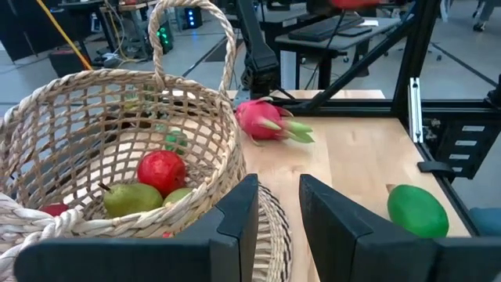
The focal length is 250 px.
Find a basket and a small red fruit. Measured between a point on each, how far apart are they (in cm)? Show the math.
Basket: pixel (65, 151), depth ≈ 37.8 cm
Small red fruit: pixel (160, 168), depth ≈ 41.4 cm
Difference in the image plane ≈ 13.5 cm
Depth difference = 41.4 - 37.8 = 3.6 cm
Total distance = sqrt(difference in the image plane^2 + depth difference^2) = sqrt(13.5^2 + 3.6^2) = 14.0 cm
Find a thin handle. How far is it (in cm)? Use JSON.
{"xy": [159, 78], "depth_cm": 37.0}
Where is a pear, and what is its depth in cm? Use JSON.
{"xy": [135, 198], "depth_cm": 34.9}
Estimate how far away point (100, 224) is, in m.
0.17
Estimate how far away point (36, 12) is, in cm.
366.2
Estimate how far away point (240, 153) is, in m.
0.28
